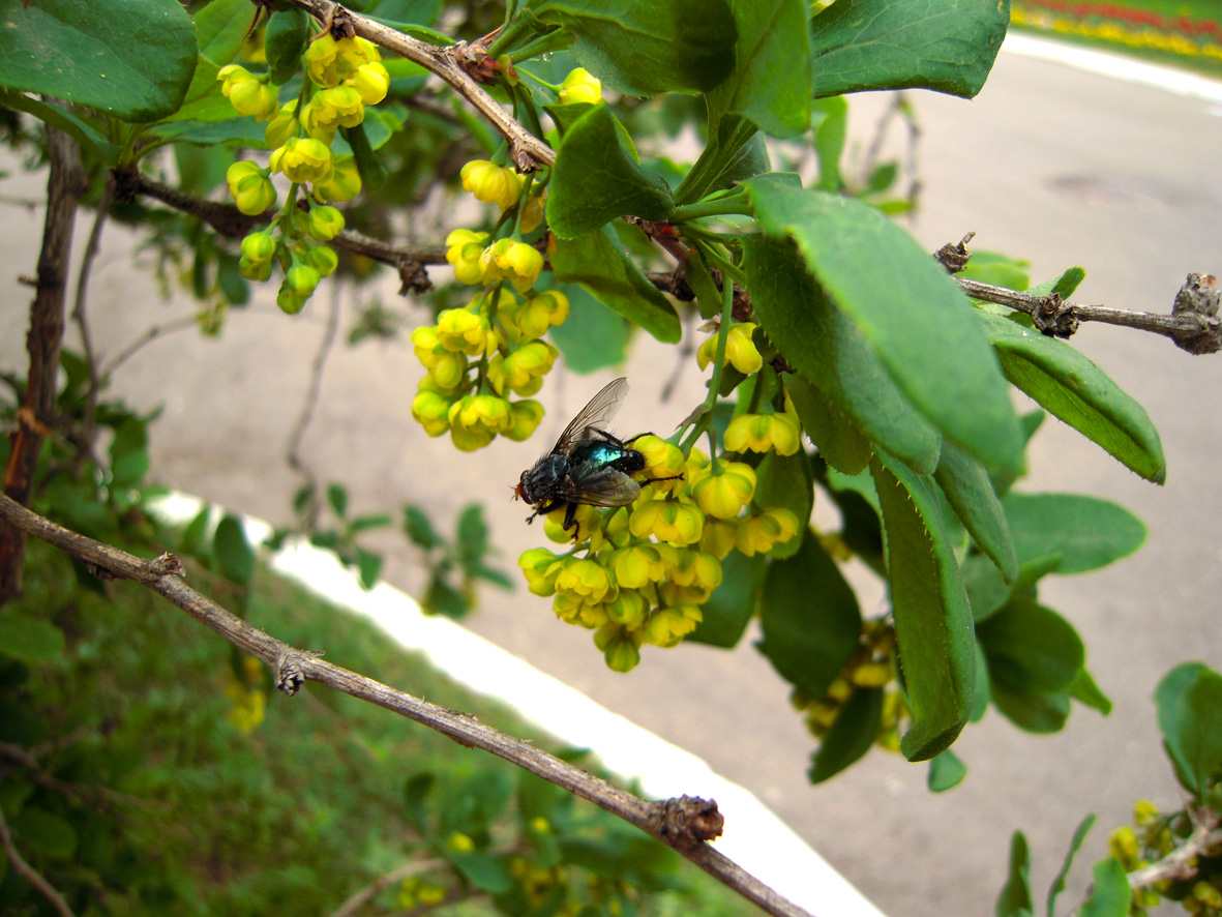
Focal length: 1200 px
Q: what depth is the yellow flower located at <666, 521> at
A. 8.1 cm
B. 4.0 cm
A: A
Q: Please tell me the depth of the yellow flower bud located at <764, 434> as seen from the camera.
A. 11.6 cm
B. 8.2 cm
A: B
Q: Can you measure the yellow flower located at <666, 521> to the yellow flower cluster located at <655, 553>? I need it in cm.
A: 0.3 cm.
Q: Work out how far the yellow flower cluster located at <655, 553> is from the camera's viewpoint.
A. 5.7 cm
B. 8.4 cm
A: B
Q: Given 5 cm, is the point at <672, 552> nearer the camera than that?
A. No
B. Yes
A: A
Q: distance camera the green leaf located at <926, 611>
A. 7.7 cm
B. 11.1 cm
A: A
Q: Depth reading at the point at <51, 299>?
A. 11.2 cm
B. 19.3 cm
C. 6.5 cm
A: A
